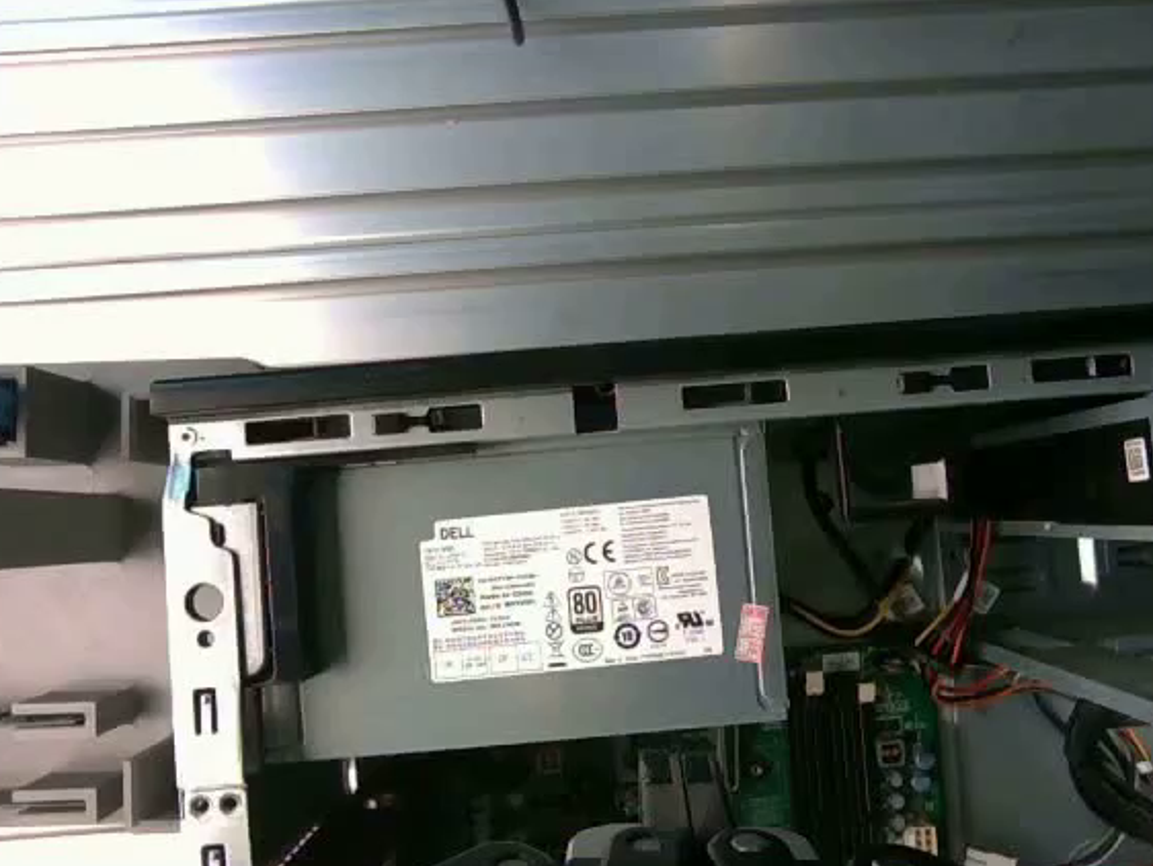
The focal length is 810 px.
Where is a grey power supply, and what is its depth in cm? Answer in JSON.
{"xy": [544, 587], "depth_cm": 21.4}
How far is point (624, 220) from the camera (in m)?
0.38
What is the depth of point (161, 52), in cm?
38.1
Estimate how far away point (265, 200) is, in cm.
37.9
